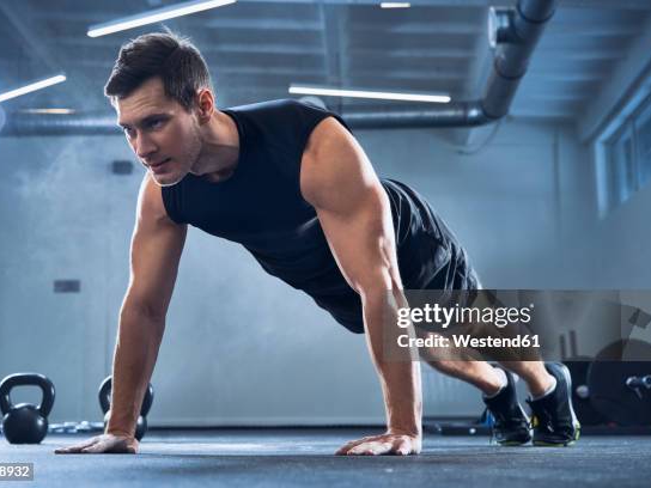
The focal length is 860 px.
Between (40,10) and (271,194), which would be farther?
(40,10)

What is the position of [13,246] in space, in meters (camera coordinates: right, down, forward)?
(-2.37, 0.02, 6.50)

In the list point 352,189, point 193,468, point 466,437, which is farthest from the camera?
point 466,437

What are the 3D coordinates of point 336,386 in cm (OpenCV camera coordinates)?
(9, 111, 667)

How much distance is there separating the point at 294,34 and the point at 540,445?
13.0 ft

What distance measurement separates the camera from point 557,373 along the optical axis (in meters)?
2.33

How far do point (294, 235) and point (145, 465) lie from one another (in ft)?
1.99

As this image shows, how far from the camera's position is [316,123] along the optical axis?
5.33 ft

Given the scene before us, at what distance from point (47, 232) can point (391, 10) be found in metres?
3.10

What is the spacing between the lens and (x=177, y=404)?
21.5ft

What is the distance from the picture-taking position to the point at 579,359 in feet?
15.4

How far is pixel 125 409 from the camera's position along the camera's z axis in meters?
1.73

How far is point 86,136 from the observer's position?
6619mm

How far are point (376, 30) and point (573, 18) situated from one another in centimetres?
123

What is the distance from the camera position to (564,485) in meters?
0.98

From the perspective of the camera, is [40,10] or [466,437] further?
[40,10]

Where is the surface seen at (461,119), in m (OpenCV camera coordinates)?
(0.96, -0.88, 6.05)

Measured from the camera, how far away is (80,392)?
6.45m

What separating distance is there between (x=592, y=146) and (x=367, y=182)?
5802 mm

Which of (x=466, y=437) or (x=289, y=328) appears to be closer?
(x=466, y=437)

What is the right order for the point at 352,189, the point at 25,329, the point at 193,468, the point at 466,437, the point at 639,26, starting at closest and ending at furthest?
the point at 193,468 < the point at 352,189 < the point at 466,437 < the point at 639,26 < the point at 25,329

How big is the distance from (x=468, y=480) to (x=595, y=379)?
313 centimetres

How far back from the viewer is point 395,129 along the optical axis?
6584mm
